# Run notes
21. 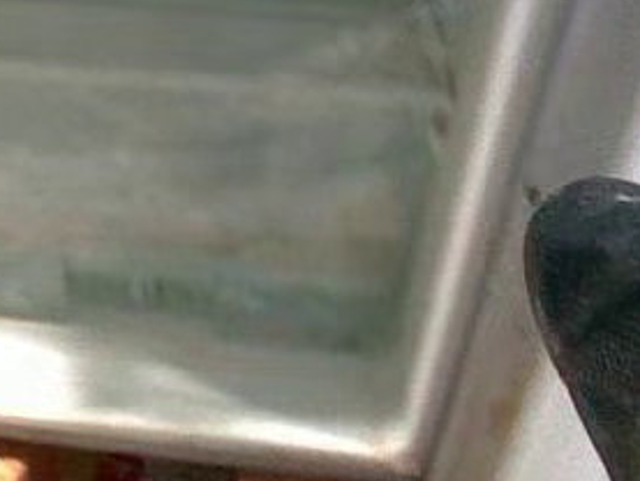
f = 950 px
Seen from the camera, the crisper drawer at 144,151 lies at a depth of 586 millimetres.
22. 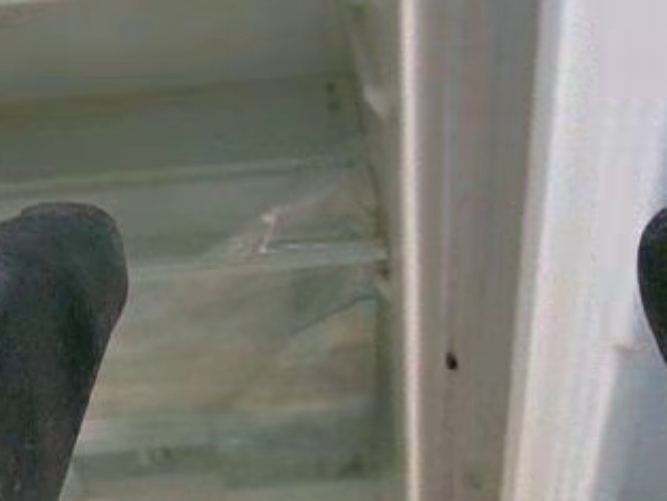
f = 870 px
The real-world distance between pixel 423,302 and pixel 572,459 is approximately 121 millimetres.
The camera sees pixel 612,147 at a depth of 248 millimetres.
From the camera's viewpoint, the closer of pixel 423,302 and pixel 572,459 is pixel 572,459.
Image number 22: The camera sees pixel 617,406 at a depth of 298 millimetres.
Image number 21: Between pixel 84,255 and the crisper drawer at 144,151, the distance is 105 millimetres.
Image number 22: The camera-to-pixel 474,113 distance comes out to 341 millimetres.
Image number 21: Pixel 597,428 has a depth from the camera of 97 millimetres.
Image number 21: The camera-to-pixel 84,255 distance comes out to 646 millimetres.
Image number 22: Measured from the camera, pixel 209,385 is 600 millimetres away.
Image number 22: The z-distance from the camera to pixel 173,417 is 619 millimetres.
